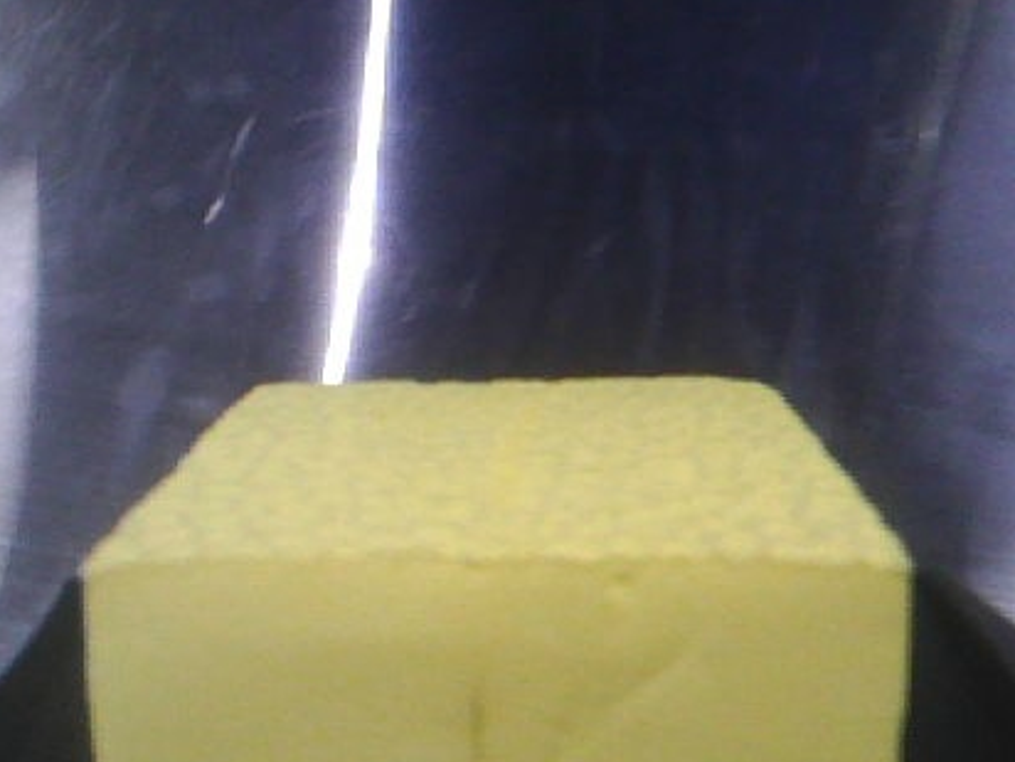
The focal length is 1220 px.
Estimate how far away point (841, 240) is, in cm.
24.2
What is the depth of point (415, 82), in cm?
25.3
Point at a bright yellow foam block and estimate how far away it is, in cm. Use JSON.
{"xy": [474, 669], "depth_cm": 7.6}
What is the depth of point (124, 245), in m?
0.253
